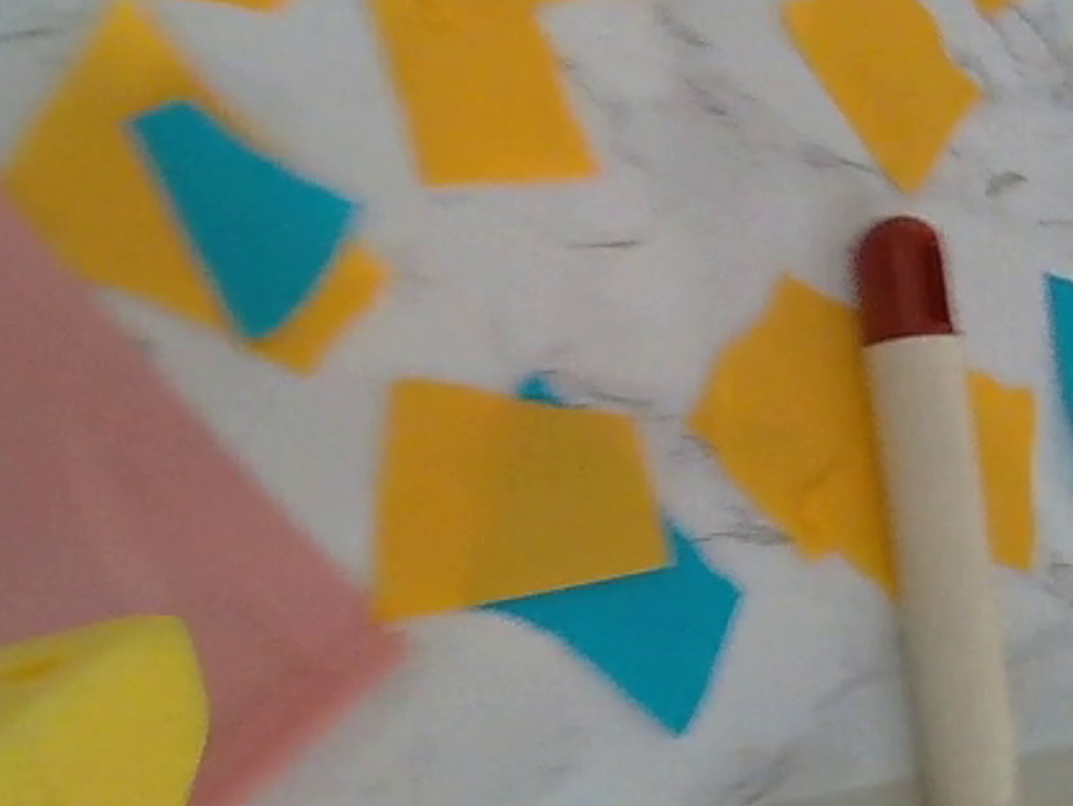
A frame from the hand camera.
(1) If the red cap at 896,258 is to end up where the pink dustpan at 21,485 is now, must it go right or left in the camera view?
Solution: Left.
(2) Scanning this photo from top to bottom, which do you reach first, the pink dustpan at 21,485 or the red cap at 896,258?
Solution: The red cap.
(3) If this photo were flipped horizontally, which side would the red cap at 896,258 be on, right or left?
Solution: Left.
(4) If the pink dustpan at 21,485 were shoved to the right across the picture, would it head toward the middle or the edge?
Solution: The middle.
